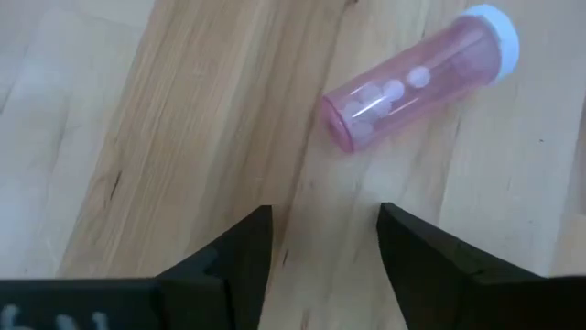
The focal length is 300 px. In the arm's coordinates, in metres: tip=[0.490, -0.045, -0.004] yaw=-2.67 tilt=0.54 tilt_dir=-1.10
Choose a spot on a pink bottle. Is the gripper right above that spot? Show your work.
Pink bottle: pixel (417, 82)
Where the gripper would land: (326, 216)
Offset right in the picture ≈ 0.034 m
Offset up in the picture ≈ 0.049 m
Picture right, in the arm's axes = (cos(yaw), sin(yaw)) = (cos(-2.67), sin(-2.67)) = (-0.891, -0.454)
Picture up, in the arm's axes = (-sin(yaw), cos(yaw)) = (0.454, -0.891)
Move = offset right × picture right + offset up × picture up = 0.034 × (-0.891, -0.454) + 0.049 × (0.454, -0.891) = (-0.008, -0.059) m
New position = tip + move = (0.490, -0.045) + (-0.008, -0.059) = (0.482, -0.104) m
Length of the move = √((-0.008)² + (-0.059)²) = 0.060 m
Lined up (within 0.02 m)? 0.060 ≥ 0.02, so no
